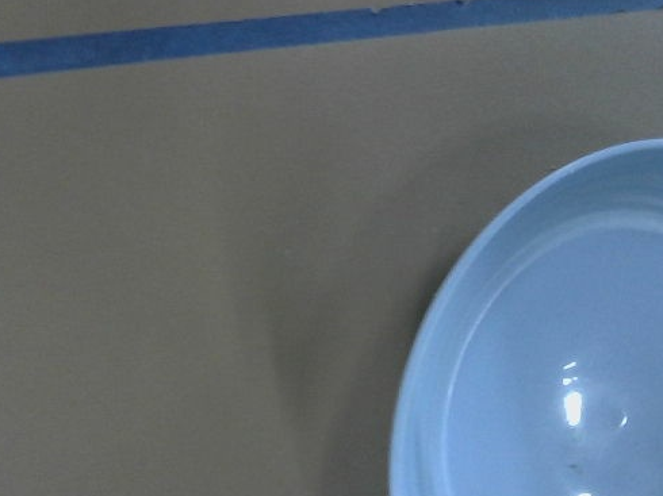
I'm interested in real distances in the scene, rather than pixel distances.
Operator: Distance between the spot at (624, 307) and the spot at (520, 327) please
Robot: About 42 millimetres.
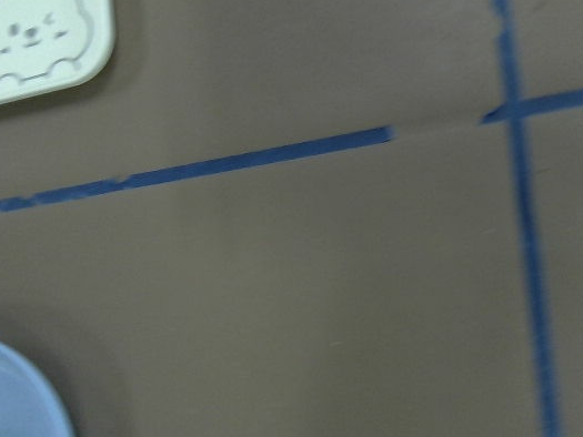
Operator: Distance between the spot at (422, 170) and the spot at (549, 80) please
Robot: About 87 millimetres.
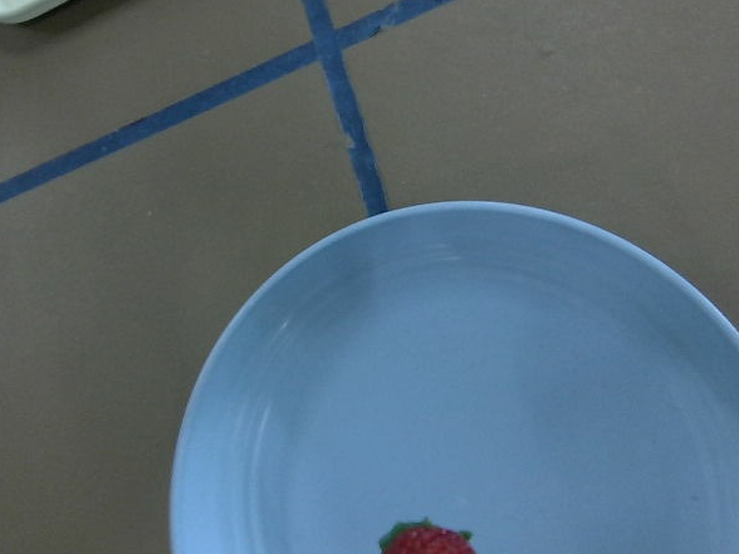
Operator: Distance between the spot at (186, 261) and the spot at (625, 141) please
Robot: About 179 millimetres.
